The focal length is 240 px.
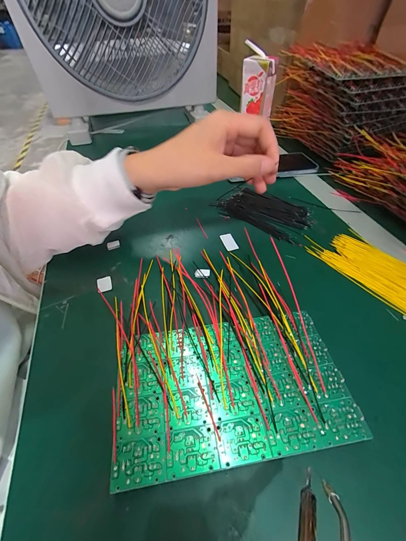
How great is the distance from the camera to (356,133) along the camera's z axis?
1.220 feet

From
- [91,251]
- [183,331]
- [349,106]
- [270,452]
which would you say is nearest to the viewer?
[270,452]

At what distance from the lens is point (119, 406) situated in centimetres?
17.7

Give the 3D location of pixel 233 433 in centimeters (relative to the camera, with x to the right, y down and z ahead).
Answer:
(2.1, 11.3, 16.5)

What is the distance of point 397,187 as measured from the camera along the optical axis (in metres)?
0.316

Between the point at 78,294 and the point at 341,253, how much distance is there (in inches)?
12.19

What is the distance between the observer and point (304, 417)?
168 mm

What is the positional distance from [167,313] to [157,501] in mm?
131

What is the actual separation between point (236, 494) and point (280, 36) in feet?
2.487

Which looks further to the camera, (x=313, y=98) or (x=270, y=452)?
(x=313, y=98)

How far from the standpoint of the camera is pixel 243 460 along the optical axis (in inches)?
6.10

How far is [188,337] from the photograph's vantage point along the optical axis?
211 mm

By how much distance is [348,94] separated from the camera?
1.126ft

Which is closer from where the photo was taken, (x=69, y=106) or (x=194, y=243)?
(x=194, y=243)

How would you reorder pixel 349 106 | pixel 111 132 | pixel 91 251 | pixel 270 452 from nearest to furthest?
pixel 270 452
pixel 91 251
pixel 349 106
pixel 111 132

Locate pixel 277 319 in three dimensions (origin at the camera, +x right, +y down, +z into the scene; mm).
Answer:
(68, 45, 218)

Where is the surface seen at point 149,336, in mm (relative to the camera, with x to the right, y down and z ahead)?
(-48, 59, 212)

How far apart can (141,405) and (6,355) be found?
0.444 ft

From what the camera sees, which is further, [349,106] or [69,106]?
[69,106]

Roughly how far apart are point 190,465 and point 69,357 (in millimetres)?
144

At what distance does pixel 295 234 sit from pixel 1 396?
0.346m

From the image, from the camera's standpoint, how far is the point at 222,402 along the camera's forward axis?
7.00 inches

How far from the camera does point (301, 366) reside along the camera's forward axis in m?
0.191
